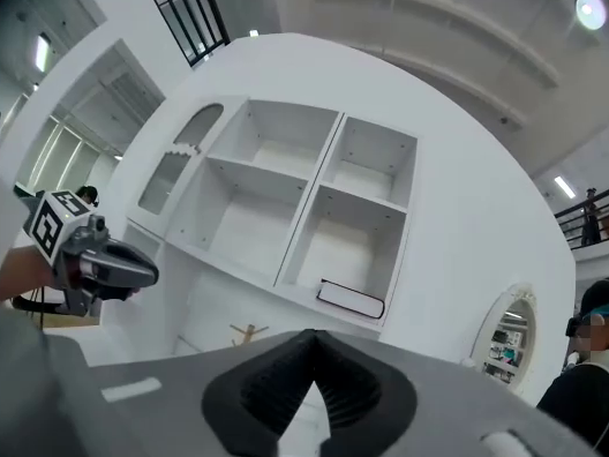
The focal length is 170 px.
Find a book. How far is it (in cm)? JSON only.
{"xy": [350, 297], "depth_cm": 38.8}
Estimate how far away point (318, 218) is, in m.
0.638
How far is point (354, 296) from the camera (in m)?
0.388
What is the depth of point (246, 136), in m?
0.653
